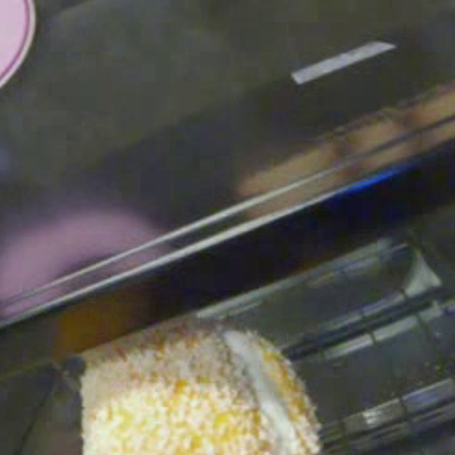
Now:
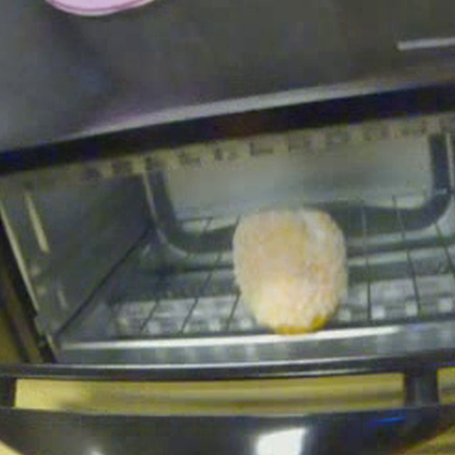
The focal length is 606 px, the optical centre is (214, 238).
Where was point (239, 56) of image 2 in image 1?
[115, 123]
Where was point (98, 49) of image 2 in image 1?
out of view
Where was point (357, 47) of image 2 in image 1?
[247, 80]
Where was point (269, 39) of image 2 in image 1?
[143, 96]
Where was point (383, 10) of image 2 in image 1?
[264, 29]
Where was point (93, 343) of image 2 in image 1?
out of view
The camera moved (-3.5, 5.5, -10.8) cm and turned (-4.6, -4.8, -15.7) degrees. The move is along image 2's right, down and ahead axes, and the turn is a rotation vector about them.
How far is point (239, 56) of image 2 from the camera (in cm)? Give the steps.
In image 1: (115, 123)
Lens distortion: too large to triangulate
Depth ~ 70.9 cm
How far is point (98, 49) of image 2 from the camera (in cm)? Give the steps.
In image 1: out of view, so can't triangulate
Depth ~ 75.0 cm
